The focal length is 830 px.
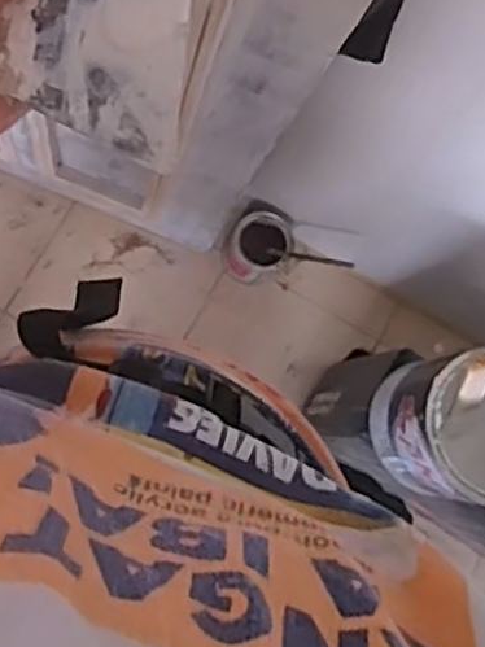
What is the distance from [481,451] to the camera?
3.696ft

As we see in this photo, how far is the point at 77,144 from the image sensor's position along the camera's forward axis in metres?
1.346

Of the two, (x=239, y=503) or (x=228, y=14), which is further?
(x=228, y=14)

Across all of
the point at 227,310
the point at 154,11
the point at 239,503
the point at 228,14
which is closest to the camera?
the point at 239,503

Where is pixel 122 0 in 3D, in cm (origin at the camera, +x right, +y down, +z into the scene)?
(-5.7, -15.5, 37.6)

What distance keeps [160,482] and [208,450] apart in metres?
0.057

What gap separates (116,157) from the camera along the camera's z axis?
53.39 inches

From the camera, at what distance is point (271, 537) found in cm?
31.8

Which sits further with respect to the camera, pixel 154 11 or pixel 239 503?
pixel 154 11

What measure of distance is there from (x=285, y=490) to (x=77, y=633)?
0.186 metres

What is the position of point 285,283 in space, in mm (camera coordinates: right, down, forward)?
(81, -84, 1643)

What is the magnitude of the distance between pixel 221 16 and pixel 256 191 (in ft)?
2.849

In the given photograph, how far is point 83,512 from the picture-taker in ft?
0.943

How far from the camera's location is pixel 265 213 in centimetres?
150.5

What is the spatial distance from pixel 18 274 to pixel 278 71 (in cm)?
91.2

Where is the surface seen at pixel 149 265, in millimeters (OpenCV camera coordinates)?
(-179, -114, 1586)

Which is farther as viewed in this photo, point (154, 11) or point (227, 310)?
point (227, 310)

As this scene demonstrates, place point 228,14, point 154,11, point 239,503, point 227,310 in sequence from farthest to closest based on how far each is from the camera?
point 227,310 → point 228,14 → point 154,11 → point 239,503

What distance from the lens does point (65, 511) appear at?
0.905 feet

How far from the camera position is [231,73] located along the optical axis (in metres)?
0.789

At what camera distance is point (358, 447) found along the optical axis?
1.302 m

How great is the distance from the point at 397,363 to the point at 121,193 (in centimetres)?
57.4
